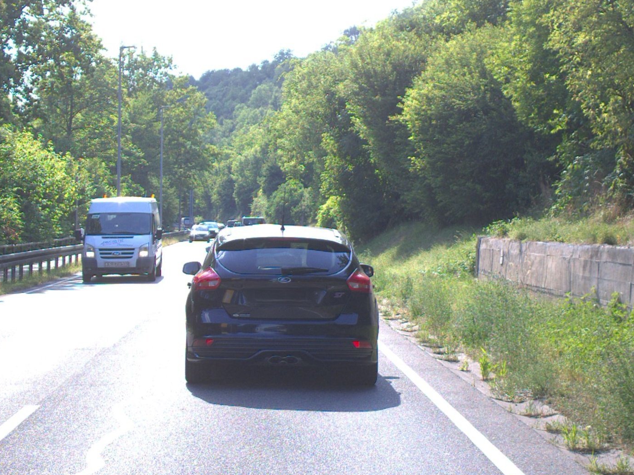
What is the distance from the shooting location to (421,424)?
38.4 ft

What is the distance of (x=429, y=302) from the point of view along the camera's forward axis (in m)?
24.9

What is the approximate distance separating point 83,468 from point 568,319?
37.8 ft

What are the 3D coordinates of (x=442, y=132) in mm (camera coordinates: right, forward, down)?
(3678, 45847, -3043)

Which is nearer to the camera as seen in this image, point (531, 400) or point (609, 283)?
point (531, 400)

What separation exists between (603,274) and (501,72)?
22.7 m

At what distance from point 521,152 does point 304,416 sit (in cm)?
3109

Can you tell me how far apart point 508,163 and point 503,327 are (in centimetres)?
2774

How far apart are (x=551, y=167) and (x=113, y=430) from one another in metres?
30.6

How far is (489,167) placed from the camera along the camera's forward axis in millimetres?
43974

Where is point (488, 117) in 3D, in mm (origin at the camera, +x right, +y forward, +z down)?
(4758, 43519, -3300)

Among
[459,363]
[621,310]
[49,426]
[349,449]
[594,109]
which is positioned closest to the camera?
[349,449]

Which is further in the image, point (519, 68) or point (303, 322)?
point (519, 68)

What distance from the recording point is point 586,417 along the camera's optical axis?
12.0 m

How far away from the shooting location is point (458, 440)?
10844 mm

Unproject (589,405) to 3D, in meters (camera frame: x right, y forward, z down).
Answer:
(2.18, 12.60, 1.34)

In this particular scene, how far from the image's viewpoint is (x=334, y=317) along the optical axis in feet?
44.8

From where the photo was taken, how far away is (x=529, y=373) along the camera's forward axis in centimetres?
1411

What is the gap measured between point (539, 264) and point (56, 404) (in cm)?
1481

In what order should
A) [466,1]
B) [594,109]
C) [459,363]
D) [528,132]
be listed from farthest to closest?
[466,1]
[528,132]
[594,109]
[459,363]

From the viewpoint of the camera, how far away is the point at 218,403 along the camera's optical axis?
12786 millimetres

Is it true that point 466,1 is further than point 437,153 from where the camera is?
Yes

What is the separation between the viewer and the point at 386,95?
173 feet
